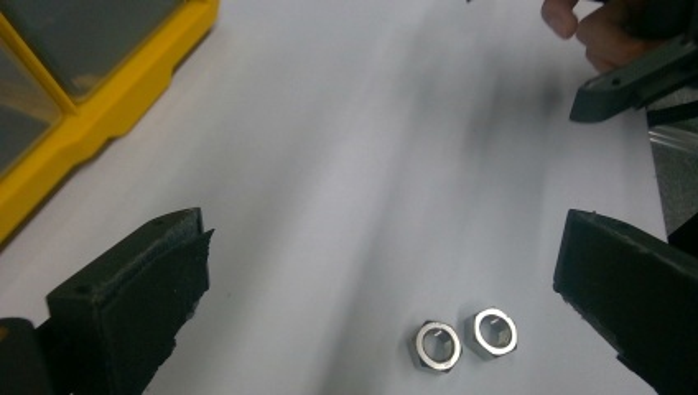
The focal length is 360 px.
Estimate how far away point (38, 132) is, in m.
0.180
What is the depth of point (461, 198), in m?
0.217
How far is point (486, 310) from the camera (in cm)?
17.0
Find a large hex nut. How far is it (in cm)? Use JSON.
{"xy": [437, 329], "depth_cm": 16.4}
